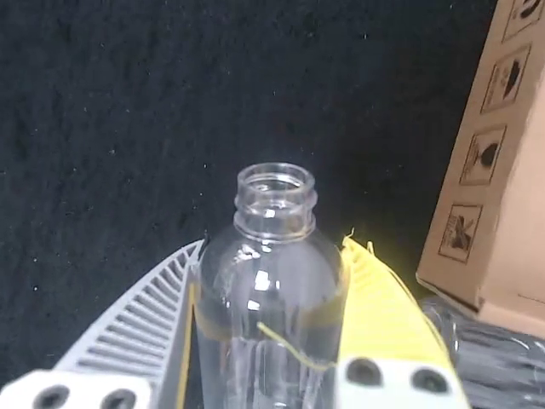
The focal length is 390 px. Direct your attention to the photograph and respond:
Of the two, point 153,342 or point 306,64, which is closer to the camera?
point 153,342

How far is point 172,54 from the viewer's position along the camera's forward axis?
180mm

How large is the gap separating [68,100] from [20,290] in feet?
0.29

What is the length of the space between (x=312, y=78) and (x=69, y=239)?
0.13 metres

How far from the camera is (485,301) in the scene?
0.420 ft

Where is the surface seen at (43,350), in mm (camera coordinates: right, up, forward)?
(-100, -69, 177)

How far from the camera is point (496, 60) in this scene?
0.539ft

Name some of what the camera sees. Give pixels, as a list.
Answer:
- clear plastic bottle [274, 214]

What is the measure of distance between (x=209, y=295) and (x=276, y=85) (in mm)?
111

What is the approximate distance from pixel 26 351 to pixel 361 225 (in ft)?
0.54

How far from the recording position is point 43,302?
0.583 ft

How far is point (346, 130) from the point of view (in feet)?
0.60

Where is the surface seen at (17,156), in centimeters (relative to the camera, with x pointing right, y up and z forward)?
(-11.2, 2.0, 17.8)

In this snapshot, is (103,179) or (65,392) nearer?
(65,392)

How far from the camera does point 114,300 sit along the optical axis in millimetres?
178

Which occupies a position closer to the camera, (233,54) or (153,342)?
(153,342)

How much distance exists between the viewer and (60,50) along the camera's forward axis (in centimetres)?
17.9

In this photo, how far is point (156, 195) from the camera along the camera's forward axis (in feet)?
0.59
